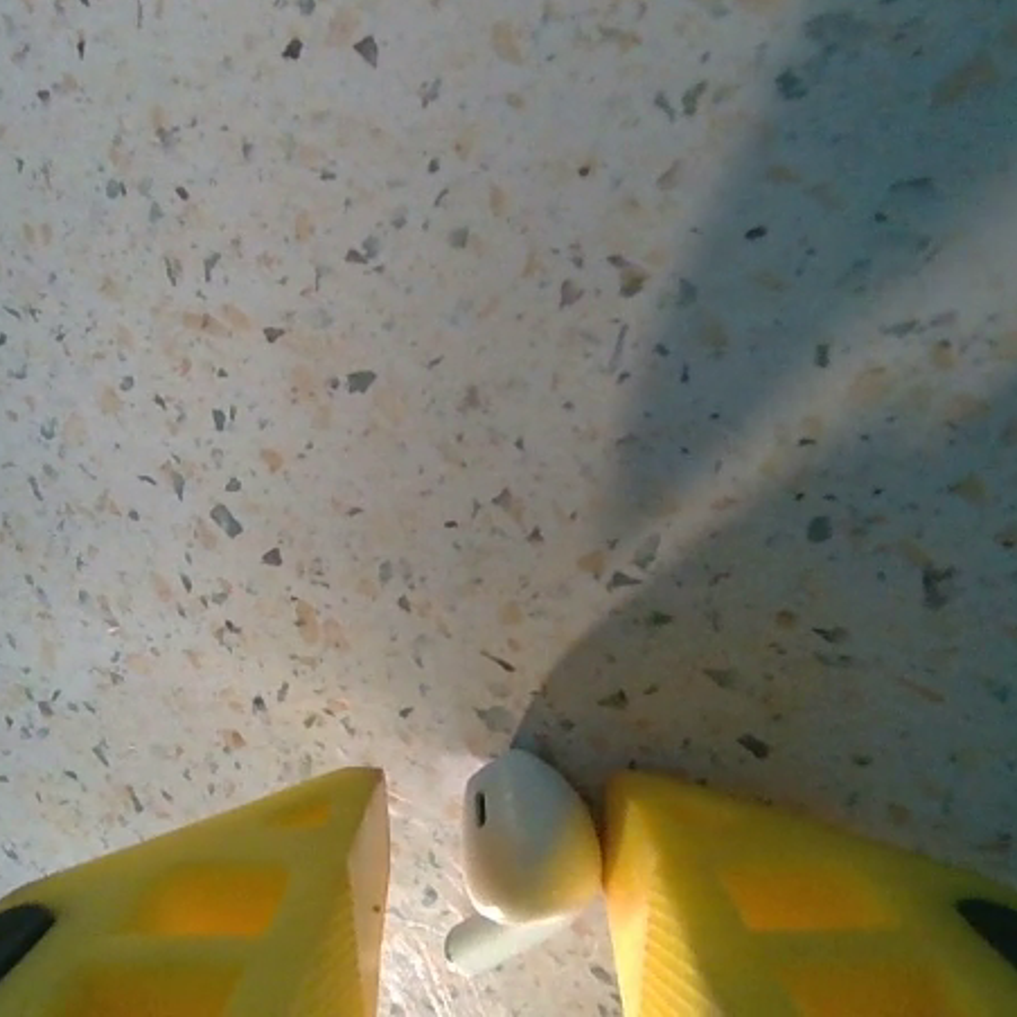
Say the depth of the white earbud. Measure in inches. No need to be exact.
3in.
